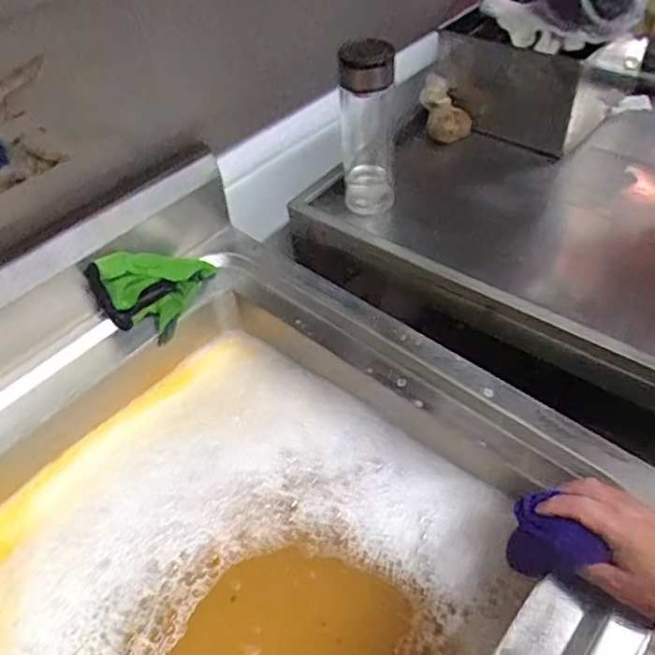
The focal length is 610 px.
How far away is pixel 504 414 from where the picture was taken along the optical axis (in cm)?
63.8

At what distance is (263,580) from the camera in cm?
63.9

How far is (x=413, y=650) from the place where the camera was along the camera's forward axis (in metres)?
0.58

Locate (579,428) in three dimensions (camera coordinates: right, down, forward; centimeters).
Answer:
(25.8, 10.3, 61.9)

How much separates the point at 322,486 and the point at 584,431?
0.29 m

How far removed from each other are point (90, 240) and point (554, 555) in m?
0.59

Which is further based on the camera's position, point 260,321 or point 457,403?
point 260,321

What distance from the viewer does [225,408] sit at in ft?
2.52

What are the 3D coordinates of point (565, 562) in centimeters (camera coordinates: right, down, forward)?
(20.3, 20.0, 51.5)

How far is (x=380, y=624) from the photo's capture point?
1.974ft

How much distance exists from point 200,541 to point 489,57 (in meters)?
0.72

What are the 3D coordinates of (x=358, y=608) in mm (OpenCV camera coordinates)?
(32, 286, 615)

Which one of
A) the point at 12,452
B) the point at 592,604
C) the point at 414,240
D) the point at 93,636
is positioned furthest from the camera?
the point at 414,240

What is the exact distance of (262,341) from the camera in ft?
2.70

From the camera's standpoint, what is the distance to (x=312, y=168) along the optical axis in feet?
2.91

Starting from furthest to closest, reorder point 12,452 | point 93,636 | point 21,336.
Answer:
point 21,336
point 12,452
point 93,636

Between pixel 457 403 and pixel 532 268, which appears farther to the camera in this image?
pixel 532 268

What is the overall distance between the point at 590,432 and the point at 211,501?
417 mm

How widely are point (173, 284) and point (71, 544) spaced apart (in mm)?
322

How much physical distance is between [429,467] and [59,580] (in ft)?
1.36

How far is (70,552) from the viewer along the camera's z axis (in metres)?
0.65

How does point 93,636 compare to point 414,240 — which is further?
point 414,240

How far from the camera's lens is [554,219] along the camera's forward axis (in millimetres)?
830
